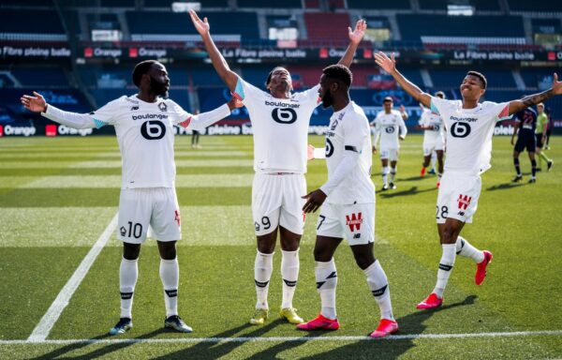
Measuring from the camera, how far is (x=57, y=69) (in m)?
51.6

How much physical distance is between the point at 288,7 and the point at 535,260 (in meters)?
51.8

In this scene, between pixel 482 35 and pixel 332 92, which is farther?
pixel 482 35

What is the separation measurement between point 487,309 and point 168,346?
320 centimetres

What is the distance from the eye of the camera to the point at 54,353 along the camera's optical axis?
16.9 feet

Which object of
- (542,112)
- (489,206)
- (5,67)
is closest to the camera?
(489,206)

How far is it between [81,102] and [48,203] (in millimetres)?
36575

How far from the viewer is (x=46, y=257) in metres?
8.77

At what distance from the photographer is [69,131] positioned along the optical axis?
4547cm

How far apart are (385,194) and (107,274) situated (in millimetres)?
9088

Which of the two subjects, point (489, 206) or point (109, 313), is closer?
point (109, 313)

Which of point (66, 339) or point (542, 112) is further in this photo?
point (542, 112)

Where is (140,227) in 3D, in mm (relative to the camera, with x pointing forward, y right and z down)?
(5734, -1275, 431)

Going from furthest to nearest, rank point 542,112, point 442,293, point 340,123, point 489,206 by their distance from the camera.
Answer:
point 542,112 → point 489,206 → point 442,293 → point 340,123

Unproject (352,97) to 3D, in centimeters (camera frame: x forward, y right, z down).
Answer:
(5138, 585, -669)

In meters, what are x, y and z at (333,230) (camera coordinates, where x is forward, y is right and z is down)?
(5.63, 0.47, 0.45)

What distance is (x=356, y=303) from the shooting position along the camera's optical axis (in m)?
6.61

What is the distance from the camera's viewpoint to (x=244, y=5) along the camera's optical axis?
57531 millimetres

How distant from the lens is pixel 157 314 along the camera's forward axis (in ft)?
20.6

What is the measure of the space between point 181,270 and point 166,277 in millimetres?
2255

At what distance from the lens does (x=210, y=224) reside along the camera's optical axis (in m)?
11.6

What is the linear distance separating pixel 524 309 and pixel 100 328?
13.5 ft

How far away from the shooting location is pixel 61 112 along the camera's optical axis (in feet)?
18.5
